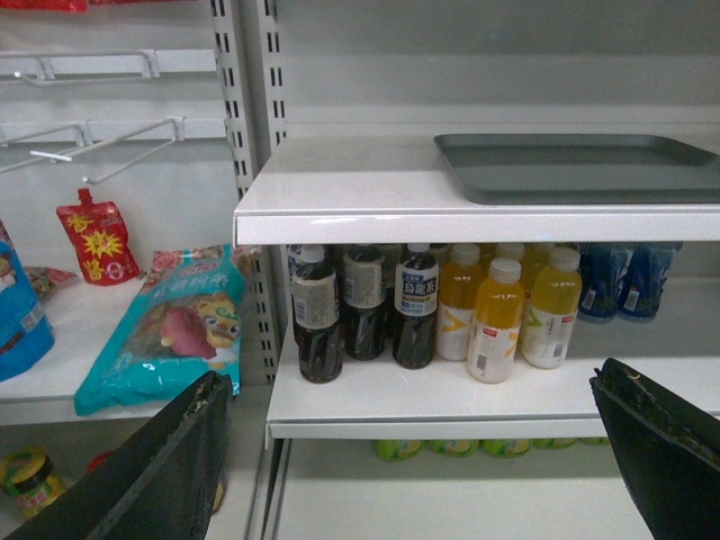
What distance separates point (631, 230) from the teal snack bag at (170, 326)?

They're about 585mm apart.

What distance separates point (48, 138) from point (258, 179)?

They're about 437mm apart.

What distance separates the shelf at (339, 191) from point (111, 344)?

They're about 397mm apart.

What distance separates point (612, 279) from point (497, 485)?

They're about 419mm apart.

How far off is the teal snack bag at (170, 326) from whoever took this picture?

Roughly 630mm.

Tell me which of point (48, 138) and the shelf at (339, 191) sits nearer to the lens.

Looks like the shelf at (339, 191).

Guess how far point (111, 344) is from the lens.

About 636mm.

